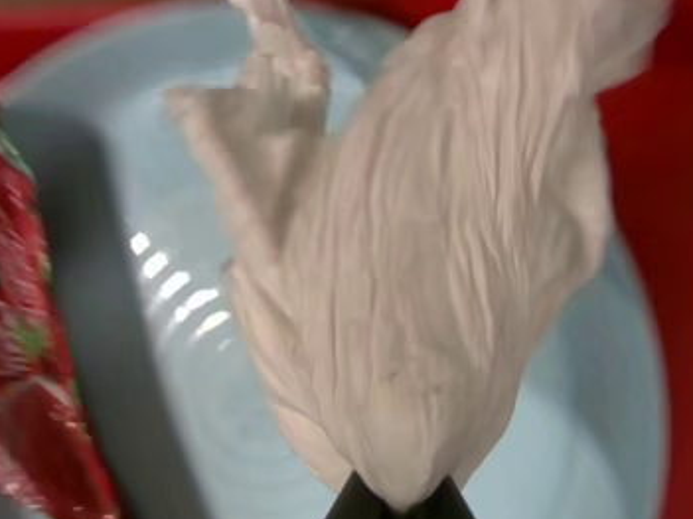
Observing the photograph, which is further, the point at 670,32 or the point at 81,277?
the point at 81,277

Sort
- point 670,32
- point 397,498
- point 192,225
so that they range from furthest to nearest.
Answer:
point 192,225 > point 670,32 > point 397,498

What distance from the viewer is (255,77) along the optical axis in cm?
12.4

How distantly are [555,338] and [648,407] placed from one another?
0.03 metres

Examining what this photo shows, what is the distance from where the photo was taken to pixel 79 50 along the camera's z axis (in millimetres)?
149

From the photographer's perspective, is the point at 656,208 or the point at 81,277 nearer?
the point at 656,208

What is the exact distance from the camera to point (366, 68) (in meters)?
0.13

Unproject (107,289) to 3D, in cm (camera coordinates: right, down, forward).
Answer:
(-6.0, 0.7, 16.6)

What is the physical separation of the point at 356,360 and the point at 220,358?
0.269 ft

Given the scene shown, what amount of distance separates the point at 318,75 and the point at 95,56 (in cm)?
5.9

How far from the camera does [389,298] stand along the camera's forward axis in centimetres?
9.1

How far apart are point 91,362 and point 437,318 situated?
112mm

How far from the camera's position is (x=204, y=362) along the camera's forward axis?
0.16 meters

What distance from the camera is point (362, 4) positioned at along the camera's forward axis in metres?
0.15

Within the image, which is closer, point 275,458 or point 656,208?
point 656,208

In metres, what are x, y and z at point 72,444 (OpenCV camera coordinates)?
(-0.069, 0.047, 0.168)

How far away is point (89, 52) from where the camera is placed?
0.15 m

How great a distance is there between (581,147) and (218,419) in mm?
110

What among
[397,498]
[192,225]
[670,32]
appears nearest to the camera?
[397,498]

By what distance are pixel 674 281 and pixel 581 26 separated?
7.0 cm

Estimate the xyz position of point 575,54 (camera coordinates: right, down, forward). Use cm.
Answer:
(3.8, -3.4, 10.4)

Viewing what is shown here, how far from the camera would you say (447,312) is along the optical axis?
0.09 m

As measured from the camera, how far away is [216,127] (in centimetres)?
11.7
